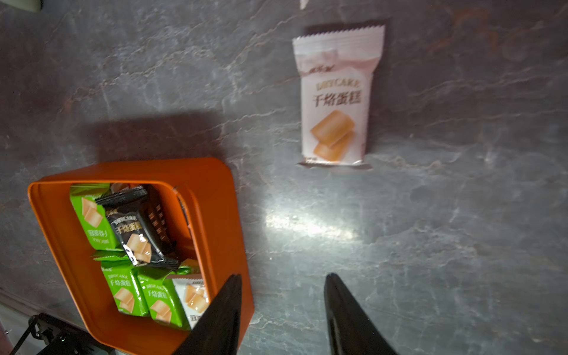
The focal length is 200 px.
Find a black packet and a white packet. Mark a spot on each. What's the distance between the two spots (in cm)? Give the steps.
Black packet: pixel (129, 207), depth ≈ 19.1 cm
White packet: pixel (338, 58), depth ≈ 12.8 cm
Difference across the image ≈ 20.8 cm
Depth difference = 19.1 - 12.8 = 6.3 cm
Straight-line distance = √(difference across the image² + depth difference²) = √(20.8² + 6.3²) = 21.7 cm
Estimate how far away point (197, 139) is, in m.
0.19
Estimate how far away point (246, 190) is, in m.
0.19
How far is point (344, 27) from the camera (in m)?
0.13
